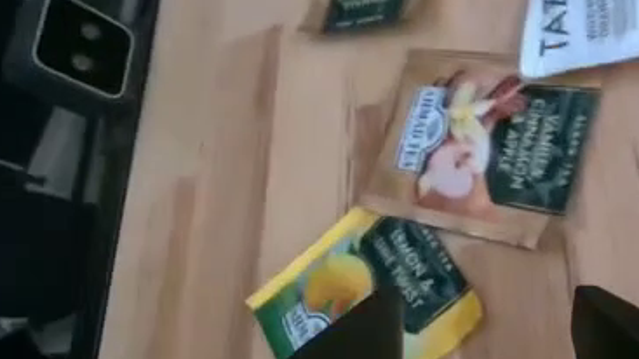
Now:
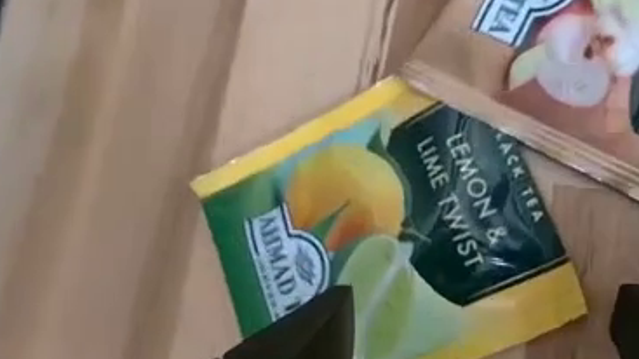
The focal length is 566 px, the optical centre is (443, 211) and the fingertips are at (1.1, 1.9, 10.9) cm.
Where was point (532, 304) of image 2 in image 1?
[457, 320]
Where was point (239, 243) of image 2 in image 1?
[279, 330]
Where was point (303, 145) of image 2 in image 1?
[310, 261]
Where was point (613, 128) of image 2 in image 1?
[480, 204]
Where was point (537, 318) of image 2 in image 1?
[461, 329]
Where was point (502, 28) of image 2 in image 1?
[409, 163]
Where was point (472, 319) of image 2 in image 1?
[423, 340]
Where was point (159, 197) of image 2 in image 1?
[228, 316]
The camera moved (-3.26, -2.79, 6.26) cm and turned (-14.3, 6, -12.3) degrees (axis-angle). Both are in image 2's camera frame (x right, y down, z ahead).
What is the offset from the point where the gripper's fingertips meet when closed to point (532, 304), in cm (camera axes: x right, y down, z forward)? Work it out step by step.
Same point in image 1: (457, 320)
Lens distortion: small
With the camera's turn undone = (457, 320) rotated by (14.3, -6, 12.3) degrees = (390, 173)
Shift in x = 390 - 532 = -142 px
Pixels from centre = 390 - 443 = -53 px
Depth = (focal length * move right - pixels from centre * move ahead) / shift = (566 * (-3.26) - (-53) * 6.26) / (-142) = (-1845.16 - (-331.78)) / (-142) = -1513.38 / (-142) = 10.7 cm
Right of the camera = (x - centre x) * depth / focal length = (532 - 443) * 10.7 / 566 = 1.7 cm
Down from the camera = (y - centre y) * depth / focal length = (304 - 211) * 10.7 / 566 = 1.8 cm
From the fingertips = (right, down, depth) - fingertips = (1.7, 1.8, 10.7) - (1.1, 1.9, 10.9) = (0.6, -0.1, -0.2) cm
Would closing now pinch that exact spot? yes
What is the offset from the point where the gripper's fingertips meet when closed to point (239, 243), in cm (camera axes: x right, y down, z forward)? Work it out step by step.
Same point in image 1: (279, 330)
Lens distortion: small
With the camera's turn undone = (279, 330) rotated by (14.3, -6, 12.3) degrees = (208, 145)
Shift in y = 145 - 243 = -98 px
Pixels from centre = 145 - 211 = -66 px
Depth = (focal length * move down - pixels from centre * move ahead) / shift = (566 * (-2.79) - (-66) * 6.26) / (-98) = (-1579.14 - (-413.16)) / (-98) = -1165.98 / (-98) = 11.9 cm
Right of the camera = (x - centre x) * depth / focal length = (239 - 443) * 11.9 / 566 = -4.3 cm
Down from the camera = (y - centre y) * depth / focal length = (243 - 211) * 11.9 / 566 = 0.7 cm
From the fingertips = (right, down, depth) - fingertips = (-4.3, 0.7, 11.9) - (1.1, 1.9, 10.9) = (-5.4, -1.2, 1.0) cm
Would closing now pinch that exact spot? no
